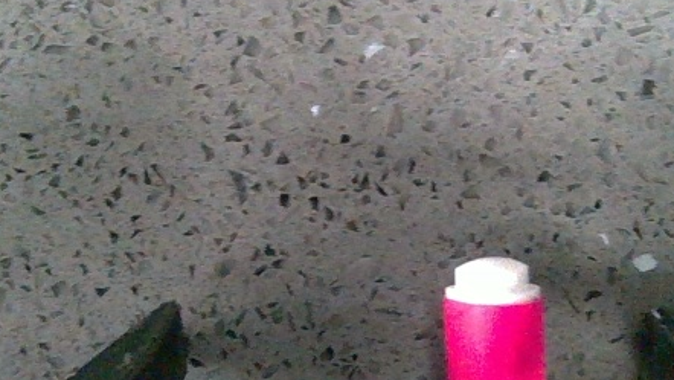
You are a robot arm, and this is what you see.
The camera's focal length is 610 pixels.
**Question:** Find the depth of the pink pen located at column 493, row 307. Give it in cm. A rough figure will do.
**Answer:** That's 9 cm.

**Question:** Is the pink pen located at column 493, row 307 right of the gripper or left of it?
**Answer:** Hmm, right.

